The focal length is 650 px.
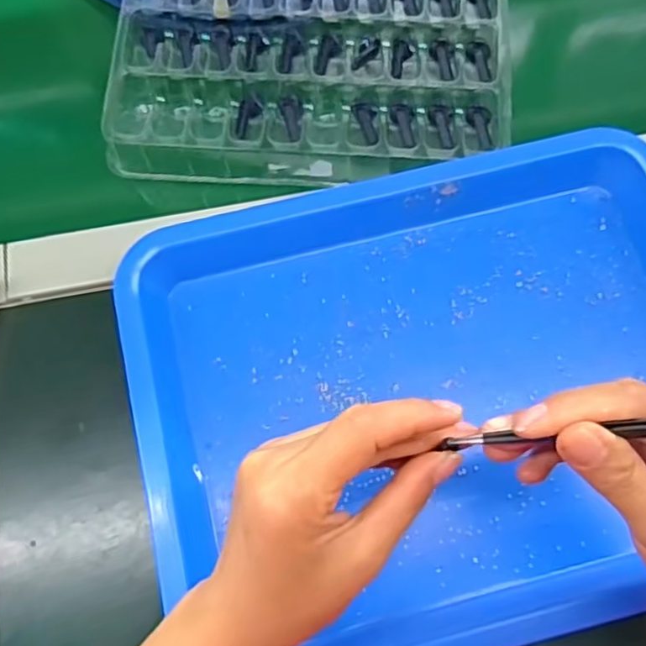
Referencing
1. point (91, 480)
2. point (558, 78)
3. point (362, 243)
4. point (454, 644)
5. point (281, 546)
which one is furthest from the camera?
point (558, 78)

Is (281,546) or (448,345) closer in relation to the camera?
(281,546)

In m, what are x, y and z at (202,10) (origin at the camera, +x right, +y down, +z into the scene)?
(-0.079, -0.207, 0.442)

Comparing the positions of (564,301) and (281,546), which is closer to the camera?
(281,546)

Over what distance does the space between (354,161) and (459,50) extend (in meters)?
0.11

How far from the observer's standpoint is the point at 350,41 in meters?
0.43

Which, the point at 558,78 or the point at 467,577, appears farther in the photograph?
the point at 558,78

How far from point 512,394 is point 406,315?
0.08m

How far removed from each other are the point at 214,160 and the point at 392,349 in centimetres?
16.4

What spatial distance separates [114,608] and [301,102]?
12.55 inches

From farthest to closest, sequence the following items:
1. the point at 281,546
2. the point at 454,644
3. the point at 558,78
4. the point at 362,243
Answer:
the point at 558,78 > the point at 362,243 > the point at 454,644 > the point at 281,546

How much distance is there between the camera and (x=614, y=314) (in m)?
0.39

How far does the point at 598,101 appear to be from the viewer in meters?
0.89

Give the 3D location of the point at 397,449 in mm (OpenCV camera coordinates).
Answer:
(31, 52, 260)

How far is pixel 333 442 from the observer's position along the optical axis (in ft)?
0.78

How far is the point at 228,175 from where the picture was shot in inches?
16.66

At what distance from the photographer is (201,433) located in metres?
0.37

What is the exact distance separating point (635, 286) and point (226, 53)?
0.30 metres

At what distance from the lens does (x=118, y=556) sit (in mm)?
355

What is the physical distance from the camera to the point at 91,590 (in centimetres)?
34.7

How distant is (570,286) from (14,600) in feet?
1.19

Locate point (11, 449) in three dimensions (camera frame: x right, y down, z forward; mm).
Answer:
(-180, 73, 380)

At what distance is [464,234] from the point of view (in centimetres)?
40.6
